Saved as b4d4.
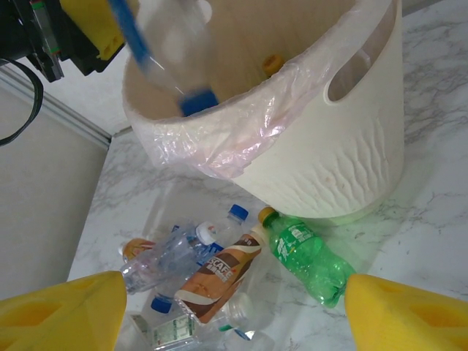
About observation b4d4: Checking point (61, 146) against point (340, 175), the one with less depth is point (340, 175).
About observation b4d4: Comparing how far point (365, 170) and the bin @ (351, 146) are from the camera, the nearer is the bin @ (351, 146).
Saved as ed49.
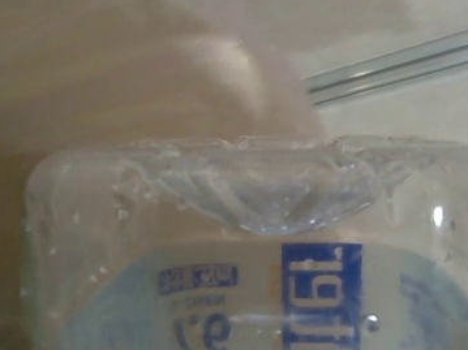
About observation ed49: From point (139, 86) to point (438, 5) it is 16.7in.
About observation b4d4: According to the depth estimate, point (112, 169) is 32.6in from the camera.
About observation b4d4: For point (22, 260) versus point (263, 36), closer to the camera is point (263, 36).
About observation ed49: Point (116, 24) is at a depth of 5.8in.
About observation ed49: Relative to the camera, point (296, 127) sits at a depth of 8.0in.
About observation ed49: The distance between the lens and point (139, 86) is 7.4in.
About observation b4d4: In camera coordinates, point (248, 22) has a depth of 15.1in.
